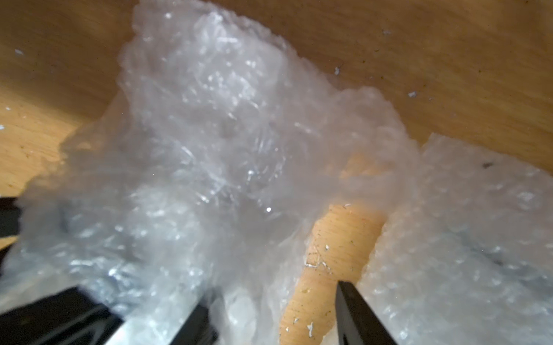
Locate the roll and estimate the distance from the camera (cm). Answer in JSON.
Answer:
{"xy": [490, 263], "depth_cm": 9.0}

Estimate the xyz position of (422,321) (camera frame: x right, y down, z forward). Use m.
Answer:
(0.057, 0.054, 0.100)

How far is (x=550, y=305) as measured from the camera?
0.08 metres

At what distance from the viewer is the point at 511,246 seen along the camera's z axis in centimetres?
8.8

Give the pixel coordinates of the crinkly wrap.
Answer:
(215, 168)

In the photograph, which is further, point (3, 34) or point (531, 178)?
point (3, 34)

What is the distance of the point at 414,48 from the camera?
0.14 metres

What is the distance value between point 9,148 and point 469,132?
0.947 ft

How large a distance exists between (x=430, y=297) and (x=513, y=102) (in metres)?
0.13

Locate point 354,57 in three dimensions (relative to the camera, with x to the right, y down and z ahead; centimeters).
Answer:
(4.5, -6.2, 14.0)

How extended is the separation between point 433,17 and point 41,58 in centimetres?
22.6

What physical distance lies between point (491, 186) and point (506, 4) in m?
0.11

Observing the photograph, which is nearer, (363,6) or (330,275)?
(363,6)

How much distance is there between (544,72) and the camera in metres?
0.14

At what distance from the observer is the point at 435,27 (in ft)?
0.45

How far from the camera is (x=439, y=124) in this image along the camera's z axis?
0.15 meters

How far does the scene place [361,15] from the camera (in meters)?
0.13

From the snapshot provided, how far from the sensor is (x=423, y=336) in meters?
0.10

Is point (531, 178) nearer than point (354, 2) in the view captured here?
Yes
